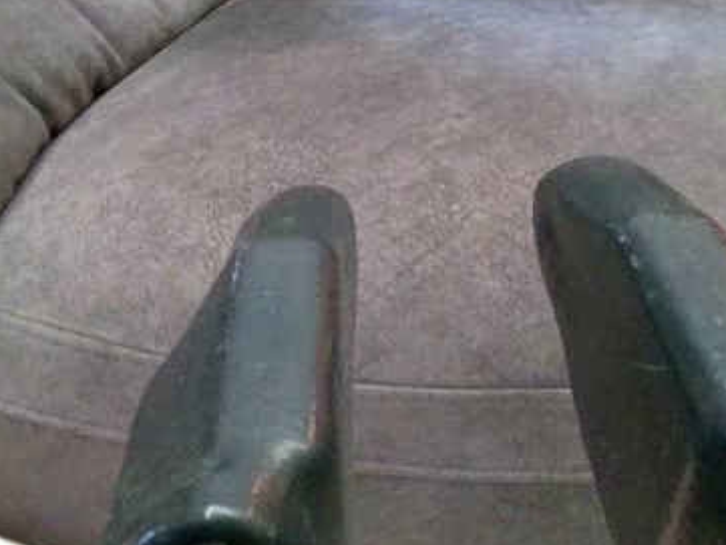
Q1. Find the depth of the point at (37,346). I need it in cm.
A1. Approx. 35.6 cm

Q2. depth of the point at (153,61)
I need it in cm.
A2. Approx. 52.2 cm

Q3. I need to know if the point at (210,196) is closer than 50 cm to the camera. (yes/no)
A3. Yes

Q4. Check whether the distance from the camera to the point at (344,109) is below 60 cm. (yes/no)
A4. Yes

